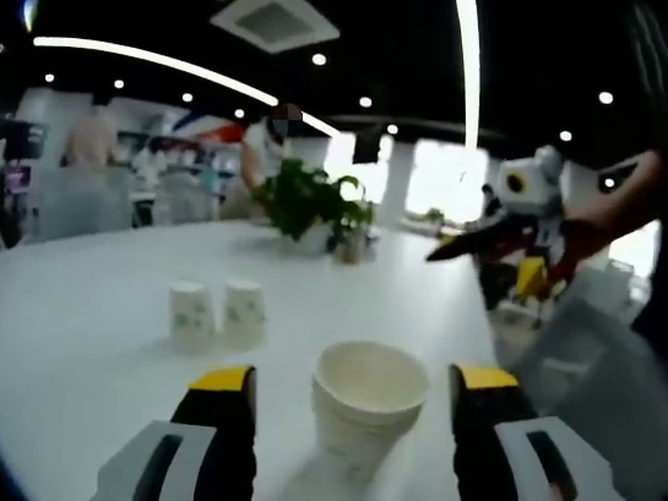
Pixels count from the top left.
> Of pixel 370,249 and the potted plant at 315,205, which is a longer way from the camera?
pixel 370,249
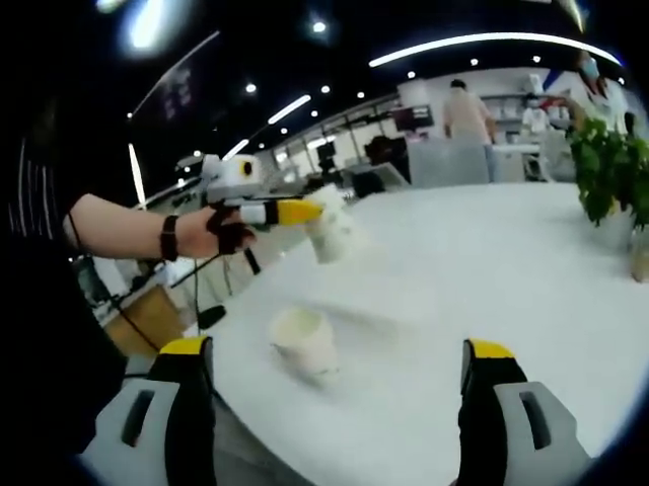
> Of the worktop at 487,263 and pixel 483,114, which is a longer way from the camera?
pixel 483,114
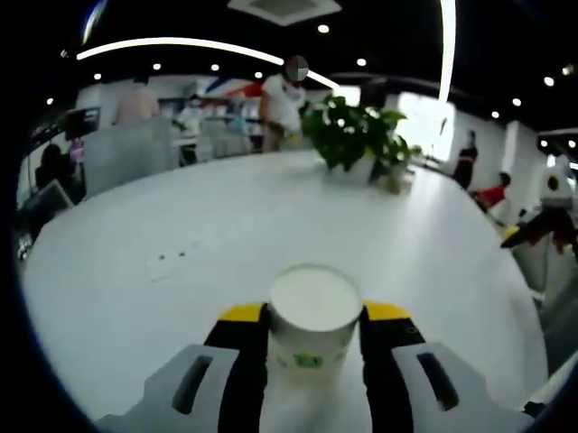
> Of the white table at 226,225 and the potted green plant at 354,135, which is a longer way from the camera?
the potted green plant
